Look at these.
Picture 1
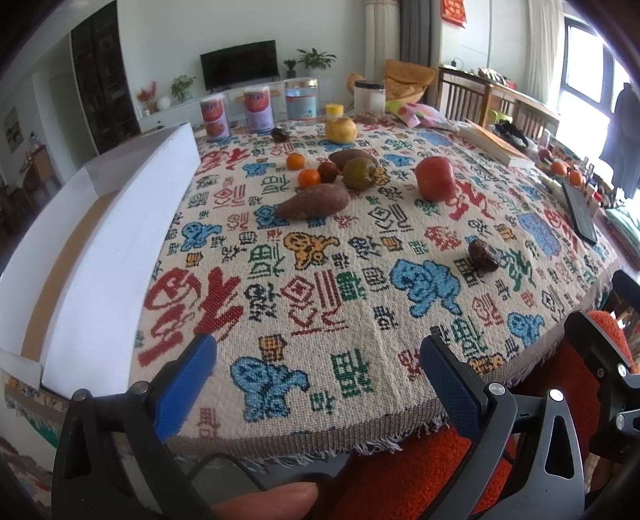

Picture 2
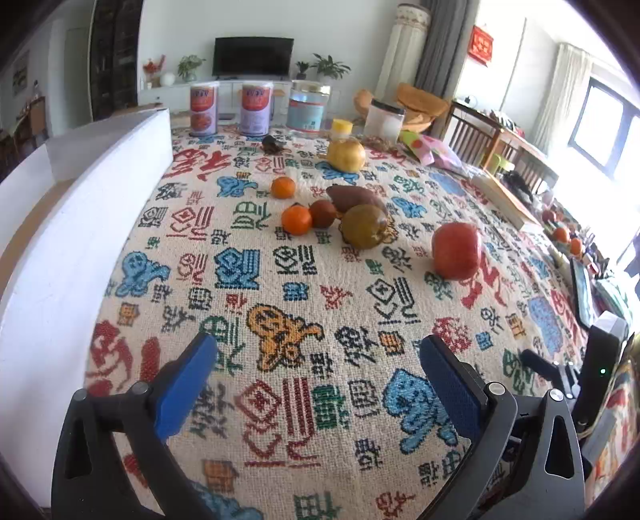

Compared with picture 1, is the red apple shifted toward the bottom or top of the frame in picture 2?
bottom
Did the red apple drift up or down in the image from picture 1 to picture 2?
down
